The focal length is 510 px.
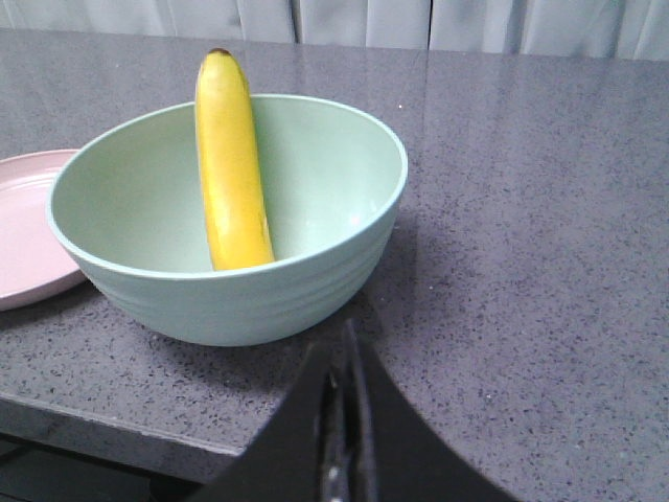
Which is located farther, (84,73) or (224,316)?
(84,73)

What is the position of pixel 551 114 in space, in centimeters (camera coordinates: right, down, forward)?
(23.7, -13.4, 55.8)

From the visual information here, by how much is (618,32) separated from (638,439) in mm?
587

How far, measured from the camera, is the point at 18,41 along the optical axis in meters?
0.839

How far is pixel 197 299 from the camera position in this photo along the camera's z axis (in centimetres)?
23.0

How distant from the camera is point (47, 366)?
308mm

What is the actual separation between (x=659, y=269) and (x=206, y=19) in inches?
27.90

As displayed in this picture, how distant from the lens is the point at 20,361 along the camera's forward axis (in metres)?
0.312

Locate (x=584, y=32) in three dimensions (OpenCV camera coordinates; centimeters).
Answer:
(33.0, -26.8, 67.5)

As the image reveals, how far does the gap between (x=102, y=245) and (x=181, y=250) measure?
0.207 ft

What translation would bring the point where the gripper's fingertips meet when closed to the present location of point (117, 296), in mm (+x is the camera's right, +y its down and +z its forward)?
(-105, -4, 132)

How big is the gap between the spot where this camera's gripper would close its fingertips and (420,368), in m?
0.191

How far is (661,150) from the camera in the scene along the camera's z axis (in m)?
0.487

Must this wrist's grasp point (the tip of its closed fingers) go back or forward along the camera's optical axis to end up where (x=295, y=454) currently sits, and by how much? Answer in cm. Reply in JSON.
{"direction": "back", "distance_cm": 4.5}

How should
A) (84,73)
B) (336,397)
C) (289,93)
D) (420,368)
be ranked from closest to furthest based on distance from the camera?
(336,397)
(420,368)
(289,93)
(84,73)

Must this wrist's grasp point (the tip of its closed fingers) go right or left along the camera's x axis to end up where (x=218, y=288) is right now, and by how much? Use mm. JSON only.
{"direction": "left", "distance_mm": 52}

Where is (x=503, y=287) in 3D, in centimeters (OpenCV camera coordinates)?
(11.6, 3.2, 34.7)

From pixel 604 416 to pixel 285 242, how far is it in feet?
0.737

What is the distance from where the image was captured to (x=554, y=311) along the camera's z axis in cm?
32.7

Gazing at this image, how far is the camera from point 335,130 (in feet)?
1.189

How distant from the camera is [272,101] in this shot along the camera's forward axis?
1.225 ft

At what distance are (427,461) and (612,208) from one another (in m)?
0.409

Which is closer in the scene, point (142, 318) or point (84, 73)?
point (142, 318)

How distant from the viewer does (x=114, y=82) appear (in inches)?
26.79

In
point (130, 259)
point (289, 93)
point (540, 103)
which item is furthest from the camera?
point (289, 93)

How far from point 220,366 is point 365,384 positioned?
229 millimetres
